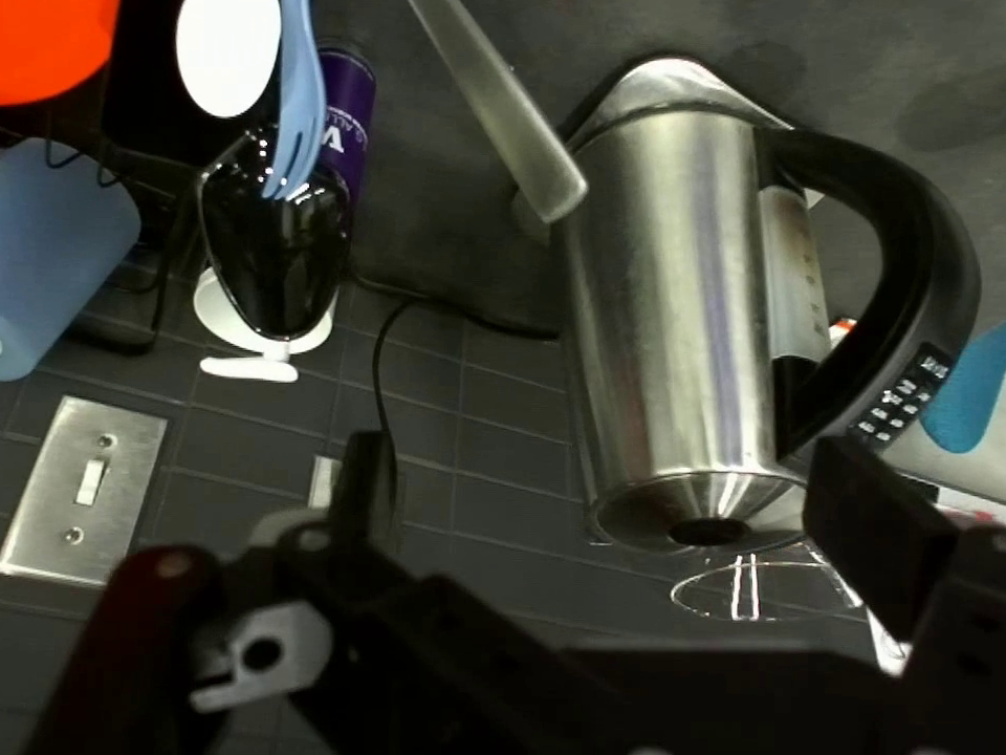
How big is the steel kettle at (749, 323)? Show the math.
True span ~ 19.6 cm
Edge pixels: (568, 345), (979, 296)
Span in pixels = sqrt((979 - 568)**2 + (345 - 296)**2) = 414 px
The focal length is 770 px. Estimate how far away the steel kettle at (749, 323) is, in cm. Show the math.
Depth = focal length * true span / span in pixels = 770 * 19.6 / 414 = 36.5 cm
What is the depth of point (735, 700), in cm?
8.6
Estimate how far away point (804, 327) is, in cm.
36.1
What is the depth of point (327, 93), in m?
0.41
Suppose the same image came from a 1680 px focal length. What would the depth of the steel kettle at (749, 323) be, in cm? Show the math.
Depth = focal length * true span / span in pixels = 1680 * 19.6 / 414 = 79.5 cm
